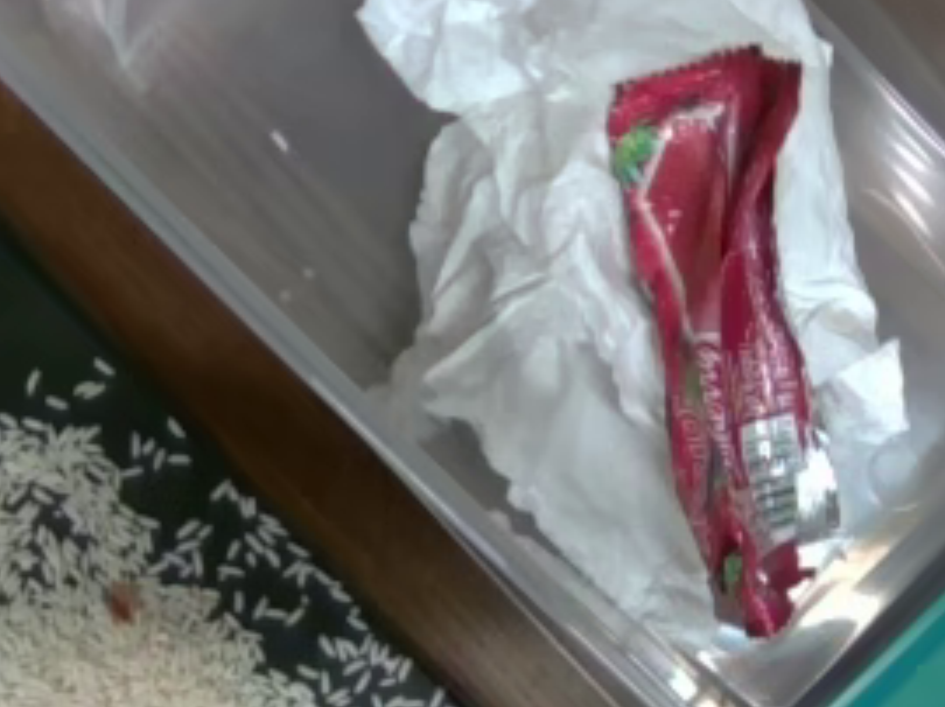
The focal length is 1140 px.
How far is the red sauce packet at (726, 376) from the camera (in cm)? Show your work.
Actual size: about 13.7 cm
Endpoints: (701, 60), (747, 633)
Size in pixels = sqrt((747 - 701)^2 + (633 - 60)^2) = 575 px
Distance from the camera = focal length * actual size / size in pixels = 1140 * 13.7 / 575 = 27.2 cm
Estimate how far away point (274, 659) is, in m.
0.317
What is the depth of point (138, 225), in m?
0.316
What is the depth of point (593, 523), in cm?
28.3
